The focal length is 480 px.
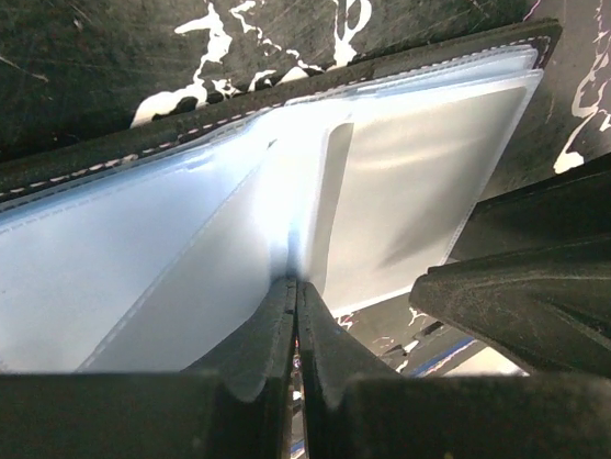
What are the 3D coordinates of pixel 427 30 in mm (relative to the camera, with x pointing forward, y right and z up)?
(104, 27, 44)

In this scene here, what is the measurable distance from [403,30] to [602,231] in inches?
3.51

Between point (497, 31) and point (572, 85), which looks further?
point (572, 85)

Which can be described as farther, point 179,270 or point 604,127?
point 604,127

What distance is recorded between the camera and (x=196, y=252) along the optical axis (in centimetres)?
11.0

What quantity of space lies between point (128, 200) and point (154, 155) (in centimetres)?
1.0

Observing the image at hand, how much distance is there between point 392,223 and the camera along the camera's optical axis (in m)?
0.143

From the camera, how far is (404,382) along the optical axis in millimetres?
33

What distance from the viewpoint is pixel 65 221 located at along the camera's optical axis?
88 millimetres

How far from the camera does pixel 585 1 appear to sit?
0.127 m

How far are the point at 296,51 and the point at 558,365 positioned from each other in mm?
113

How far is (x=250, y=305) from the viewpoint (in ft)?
0.444

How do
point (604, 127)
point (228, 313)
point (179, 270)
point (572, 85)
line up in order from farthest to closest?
point (604, 127)
point (572, 85)
point (228, 313)
point (179, 270)

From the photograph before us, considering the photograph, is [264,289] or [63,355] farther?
[264,289]

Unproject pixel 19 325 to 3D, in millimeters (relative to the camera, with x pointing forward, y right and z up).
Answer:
(100, -61, -21)

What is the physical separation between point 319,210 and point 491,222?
0.069 metres

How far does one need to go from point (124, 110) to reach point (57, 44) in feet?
0.050

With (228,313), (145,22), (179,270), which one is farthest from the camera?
(228,313)

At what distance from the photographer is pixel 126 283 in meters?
0.107

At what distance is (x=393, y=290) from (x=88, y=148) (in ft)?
0.415

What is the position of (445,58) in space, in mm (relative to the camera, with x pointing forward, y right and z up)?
(111, 33, 40)

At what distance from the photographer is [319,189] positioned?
11.7cm

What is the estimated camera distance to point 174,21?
75mm
